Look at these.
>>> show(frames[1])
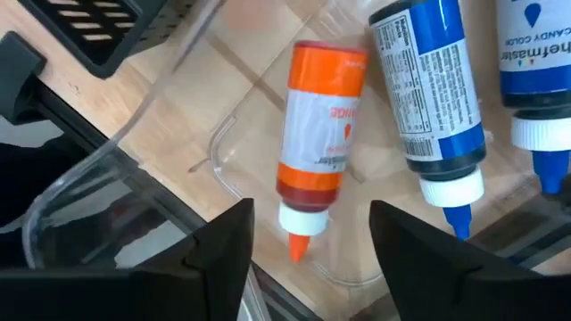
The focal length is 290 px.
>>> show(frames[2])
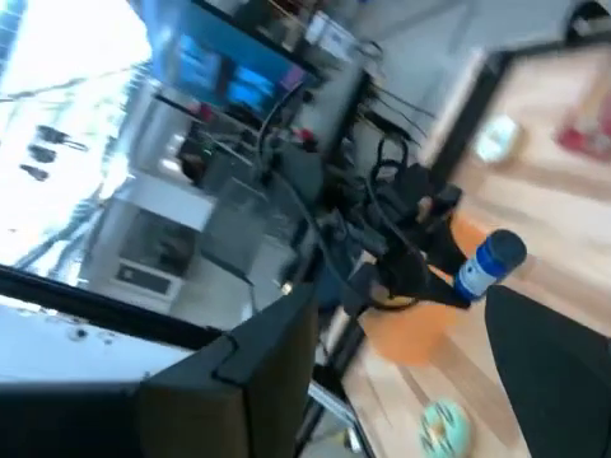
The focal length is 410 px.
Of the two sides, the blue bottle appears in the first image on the right.
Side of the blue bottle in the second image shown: right.
